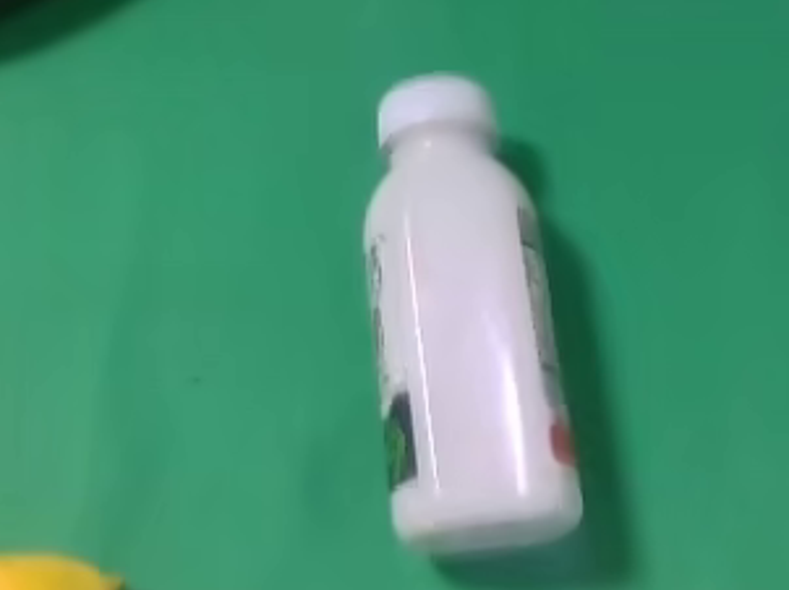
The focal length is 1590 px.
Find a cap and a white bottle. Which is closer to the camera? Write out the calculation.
Cap: at (442, 97), depth ≈ 53.0 cm
White bottle: at (482, 479), depth ≈ 46.5 cm
Depths: 46.5 < 53.0
Answer: white bottle
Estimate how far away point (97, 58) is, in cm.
58.9
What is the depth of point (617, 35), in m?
0.588
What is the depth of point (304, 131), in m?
0.572
